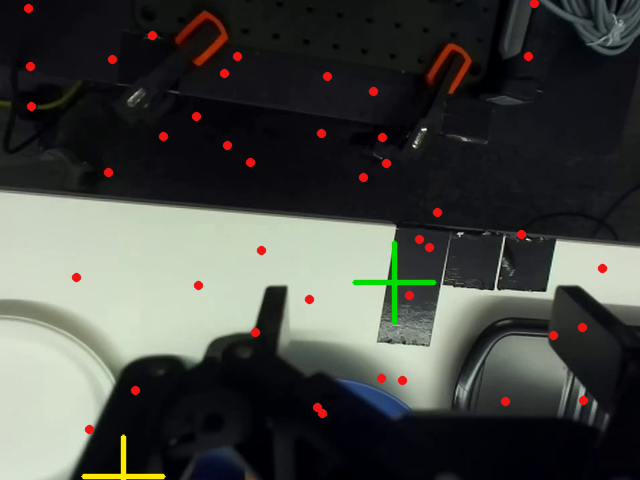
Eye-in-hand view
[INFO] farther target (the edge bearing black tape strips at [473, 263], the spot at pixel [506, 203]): the spot at pixel [506, 203]
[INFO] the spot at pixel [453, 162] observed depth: 1139 millimeters
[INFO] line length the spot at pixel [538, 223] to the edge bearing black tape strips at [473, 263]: 858 millimeters
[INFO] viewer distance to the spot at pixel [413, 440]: 78 millimeters
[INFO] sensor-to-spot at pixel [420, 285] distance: 440 millimeters
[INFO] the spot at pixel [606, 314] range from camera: 132 millimeters
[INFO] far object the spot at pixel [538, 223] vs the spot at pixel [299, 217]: the spot at pixel [538, 223]
